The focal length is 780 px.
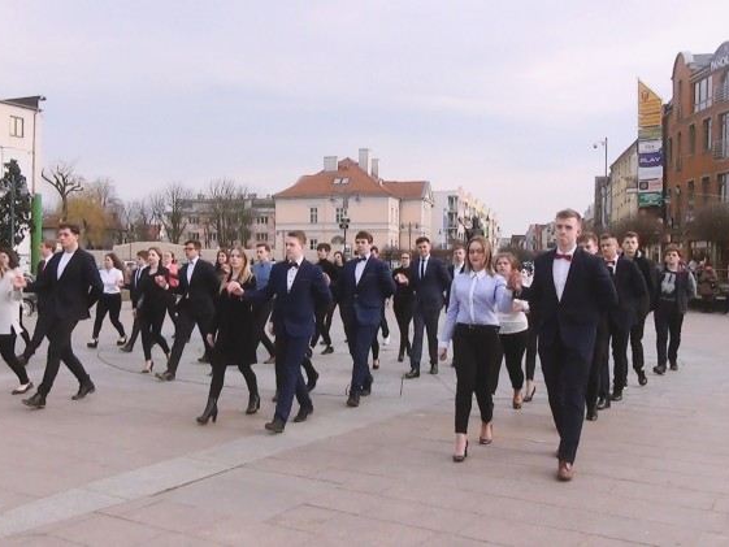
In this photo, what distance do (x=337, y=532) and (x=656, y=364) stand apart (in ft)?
27.7

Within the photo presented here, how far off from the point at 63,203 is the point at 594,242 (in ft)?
253

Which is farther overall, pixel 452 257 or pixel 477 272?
pixel 452 257

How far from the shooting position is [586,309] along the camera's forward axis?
573cm

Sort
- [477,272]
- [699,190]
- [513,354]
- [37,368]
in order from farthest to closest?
1. [699,190]
2. [37,368]
3. [513,354]
4. [477,272]

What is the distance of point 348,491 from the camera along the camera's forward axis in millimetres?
5200

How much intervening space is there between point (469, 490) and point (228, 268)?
13.2 ft

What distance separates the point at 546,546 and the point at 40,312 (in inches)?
242

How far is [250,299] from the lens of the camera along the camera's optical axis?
718cm

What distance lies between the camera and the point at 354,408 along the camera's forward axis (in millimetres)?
8122

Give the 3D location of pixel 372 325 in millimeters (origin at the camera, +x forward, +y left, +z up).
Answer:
(8397, -81, -561)

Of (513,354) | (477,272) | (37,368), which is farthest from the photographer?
(37,368)

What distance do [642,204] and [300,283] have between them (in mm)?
48094

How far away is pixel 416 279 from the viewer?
10.7 m

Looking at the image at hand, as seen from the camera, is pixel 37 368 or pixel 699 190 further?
pixel 699 190

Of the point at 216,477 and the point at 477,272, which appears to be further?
the point at 477,272

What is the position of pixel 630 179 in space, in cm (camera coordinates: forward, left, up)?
(7172, -2411, 848)

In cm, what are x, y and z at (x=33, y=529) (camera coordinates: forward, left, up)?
(439, 191, -148)

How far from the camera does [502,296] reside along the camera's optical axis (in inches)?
252

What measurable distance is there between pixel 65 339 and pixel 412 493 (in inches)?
171

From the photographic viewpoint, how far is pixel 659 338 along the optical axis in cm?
1112

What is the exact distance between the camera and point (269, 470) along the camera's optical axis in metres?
5.70

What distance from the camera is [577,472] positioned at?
5.78 meters
